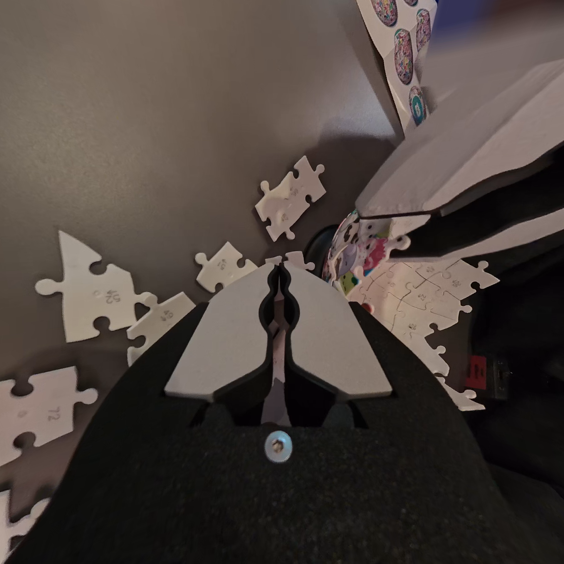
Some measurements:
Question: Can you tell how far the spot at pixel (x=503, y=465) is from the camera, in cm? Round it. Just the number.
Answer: 30

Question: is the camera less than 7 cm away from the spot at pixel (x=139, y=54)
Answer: Nope.

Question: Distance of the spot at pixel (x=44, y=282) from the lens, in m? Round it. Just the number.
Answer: 0.08

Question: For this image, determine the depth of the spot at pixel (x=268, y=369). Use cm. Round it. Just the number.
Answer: 7

